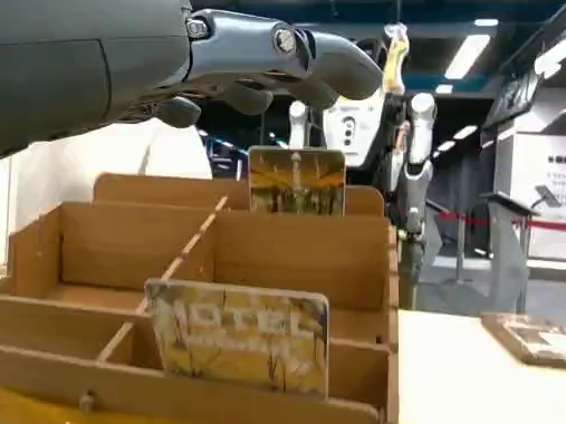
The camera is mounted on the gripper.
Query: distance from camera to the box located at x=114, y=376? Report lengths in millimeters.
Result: Approx. 156 mm
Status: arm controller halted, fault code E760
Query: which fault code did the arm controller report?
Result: The arm controller reported fault code E760.
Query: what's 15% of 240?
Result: 36
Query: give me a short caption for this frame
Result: A dark robotic hand reaches over a brown divided box holding two printed cards.
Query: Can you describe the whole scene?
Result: A dark, glossy robotic hand extends from the upper left above a brown box split into compartments, with two yellowish printed cards standing upright in it. Behind it is a white and grey humanoid robot, and to the right are a pale tabletop, display stands and a red barrier strap. Strip lights hang from a dark ceiling.
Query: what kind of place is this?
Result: It looks like an indoor exhibition or demo space with ceiling lights and display stands.
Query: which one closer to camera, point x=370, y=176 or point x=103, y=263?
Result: Point x=103, y=263
